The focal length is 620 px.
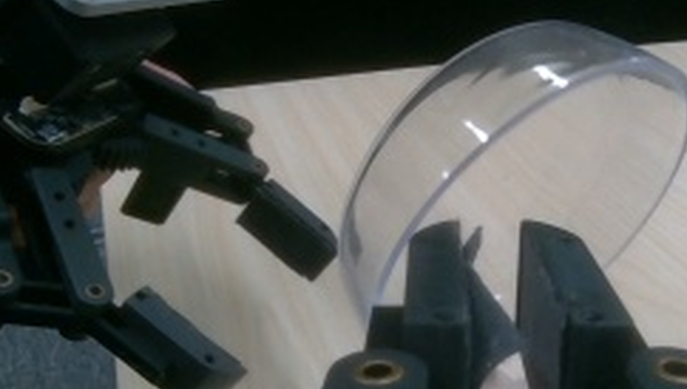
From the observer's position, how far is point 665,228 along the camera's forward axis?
1.197 ft

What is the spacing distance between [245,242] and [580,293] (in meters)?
0.288

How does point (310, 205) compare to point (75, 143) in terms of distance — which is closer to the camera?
point (75, 143)

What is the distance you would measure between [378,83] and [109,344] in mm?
377

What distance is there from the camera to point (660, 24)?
1170 mm

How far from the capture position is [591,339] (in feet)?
0.226

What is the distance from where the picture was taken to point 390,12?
95.3 centimetres

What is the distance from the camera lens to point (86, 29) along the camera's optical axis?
0.192 metres

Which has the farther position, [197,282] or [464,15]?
[464,15]

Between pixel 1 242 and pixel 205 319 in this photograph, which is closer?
pixel 1 242

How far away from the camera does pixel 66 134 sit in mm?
207

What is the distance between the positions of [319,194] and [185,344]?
0.212m

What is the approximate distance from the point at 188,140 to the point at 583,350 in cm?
19.7

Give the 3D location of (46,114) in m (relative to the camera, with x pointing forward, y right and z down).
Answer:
(0.207, -0.090, -0.024)

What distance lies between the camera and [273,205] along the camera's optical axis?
252 mm

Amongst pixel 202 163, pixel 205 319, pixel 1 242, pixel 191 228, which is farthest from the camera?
pixel 191 228

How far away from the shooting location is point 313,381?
272 millimetres

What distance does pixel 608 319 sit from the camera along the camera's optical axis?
70 millimetres

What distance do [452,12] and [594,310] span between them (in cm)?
97.8

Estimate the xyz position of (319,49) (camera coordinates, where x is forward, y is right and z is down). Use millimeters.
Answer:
(942, -31, -213)

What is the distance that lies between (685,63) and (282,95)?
40.4 cm

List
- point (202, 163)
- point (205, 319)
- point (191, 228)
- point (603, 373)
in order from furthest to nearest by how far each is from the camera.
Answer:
1. point (191, 228)
2. point (205, 319)
3. point (202, 163)
4. point (603, 373)

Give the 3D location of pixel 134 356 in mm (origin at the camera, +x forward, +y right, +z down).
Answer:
(188, -60, 48)
